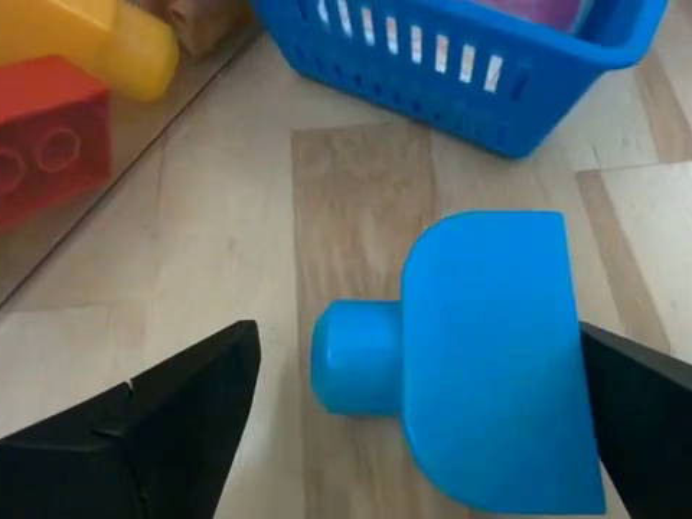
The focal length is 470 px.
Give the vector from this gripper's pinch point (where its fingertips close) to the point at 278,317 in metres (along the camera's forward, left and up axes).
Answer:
(0.025, 0.035, 0.004)

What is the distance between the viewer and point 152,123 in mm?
161

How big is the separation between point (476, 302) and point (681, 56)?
0.140 m

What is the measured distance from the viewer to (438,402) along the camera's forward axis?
9.0cm

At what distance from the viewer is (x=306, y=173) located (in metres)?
0.151

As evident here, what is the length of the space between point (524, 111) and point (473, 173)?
0.030 m

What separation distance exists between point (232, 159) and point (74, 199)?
0.051m

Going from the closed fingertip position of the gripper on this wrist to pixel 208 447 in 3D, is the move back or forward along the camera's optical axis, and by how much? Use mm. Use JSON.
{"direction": "back", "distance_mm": 27}

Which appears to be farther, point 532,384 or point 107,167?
point 107,167

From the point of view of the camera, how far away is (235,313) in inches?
5.30

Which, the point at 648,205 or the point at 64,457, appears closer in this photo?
the point at 64,457

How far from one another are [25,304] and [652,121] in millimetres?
205

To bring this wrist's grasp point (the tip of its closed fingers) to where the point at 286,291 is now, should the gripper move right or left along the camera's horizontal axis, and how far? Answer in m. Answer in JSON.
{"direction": "left", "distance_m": 0.034}

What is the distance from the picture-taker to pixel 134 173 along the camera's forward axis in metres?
0.156

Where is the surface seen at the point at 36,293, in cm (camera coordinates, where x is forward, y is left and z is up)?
(14.2, 9.1, -1.0)

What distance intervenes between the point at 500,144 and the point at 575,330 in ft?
0.224

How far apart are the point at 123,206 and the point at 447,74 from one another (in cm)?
10.6

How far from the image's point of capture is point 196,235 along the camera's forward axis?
0.478 ft

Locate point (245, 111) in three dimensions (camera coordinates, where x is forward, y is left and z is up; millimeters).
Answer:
(164, 34, 51)

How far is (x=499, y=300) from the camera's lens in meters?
0.097

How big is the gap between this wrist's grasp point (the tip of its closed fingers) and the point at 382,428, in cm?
2.7

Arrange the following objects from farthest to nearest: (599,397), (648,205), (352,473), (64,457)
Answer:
(648,205) > (352,473) > (599,397) > (64,457)

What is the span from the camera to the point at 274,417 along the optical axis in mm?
122

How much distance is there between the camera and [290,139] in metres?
0.157

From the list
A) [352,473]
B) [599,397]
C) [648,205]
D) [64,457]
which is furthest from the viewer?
[648,205]

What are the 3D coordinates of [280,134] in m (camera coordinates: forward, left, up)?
(0.159, 0.022, 0.042)

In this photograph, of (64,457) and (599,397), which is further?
(599,397)
